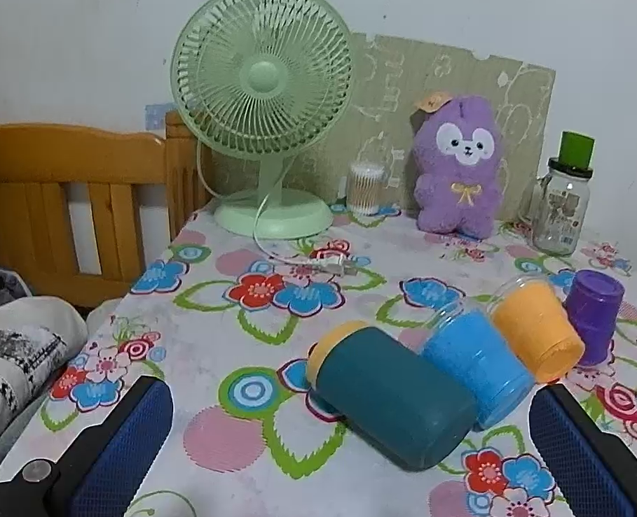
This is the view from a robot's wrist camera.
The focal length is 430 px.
depth of the purple cup near <593, 304>
1) 32.6 centimeters
2) 89.9 centimeters
3) 54.2 centimeters
Answer:
1)
For this image, determine the depth of the dark teal cup near <394, 406>.
1) 24.7 centimeters
2) 16.9 centimeters
Answer:
1)
Now find how far the purple cup near <593, 304> is from the orange cup near <537, 329>.
1) 6.6 centimeters
2) 9.2 centimeters
Answer:
1)
